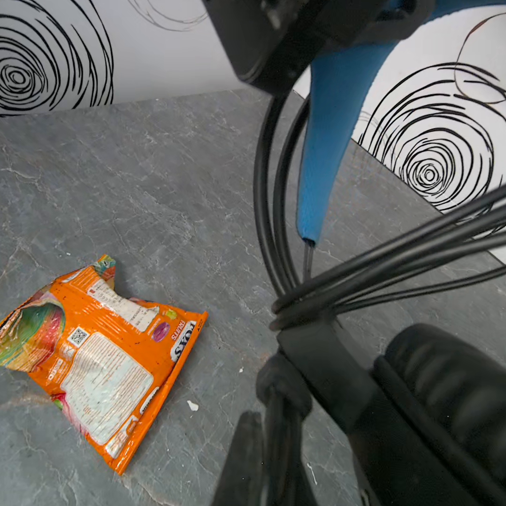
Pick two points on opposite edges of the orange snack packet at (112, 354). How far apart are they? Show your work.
Actual span ≈ 13.8 cm
Opposite edges: (34, 294), (166, 396)
Apparent span = √((166 - 34)² + (396 - 294)²) = 167 px
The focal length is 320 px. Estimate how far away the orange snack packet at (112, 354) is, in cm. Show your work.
Distance from the camera = focal length × actual span / apparent span = 320 × 13.8 / 167 = 26.4 cm
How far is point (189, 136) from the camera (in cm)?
53.6
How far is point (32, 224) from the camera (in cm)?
35.9
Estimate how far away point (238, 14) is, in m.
0.079
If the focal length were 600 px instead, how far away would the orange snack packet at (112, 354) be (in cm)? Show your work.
Distance from the camera = focal length × actual span / apparent span = 600 × 13.8 / 167 = 49.6 cm
